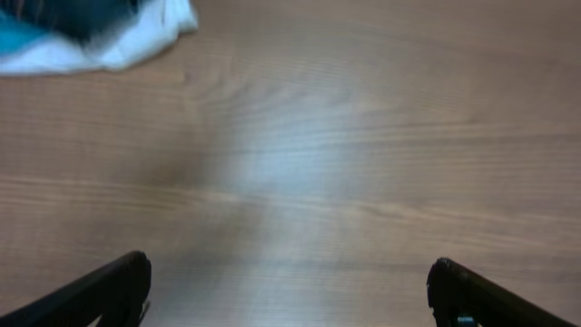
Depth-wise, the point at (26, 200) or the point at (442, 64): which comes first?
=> The point at (26, 200).
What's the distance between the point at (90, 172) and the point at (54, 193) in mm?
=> ~38 mm.
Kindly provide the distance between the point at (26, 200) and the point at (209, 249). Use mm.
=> ~182 mm.
